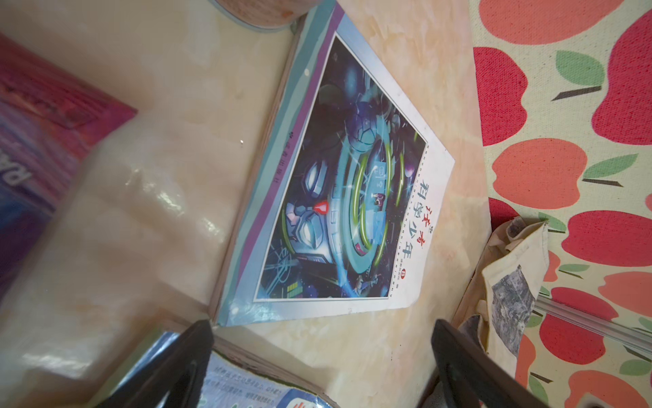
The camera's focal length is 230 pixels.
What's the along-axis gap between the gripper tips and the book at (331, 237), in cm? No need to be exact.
8
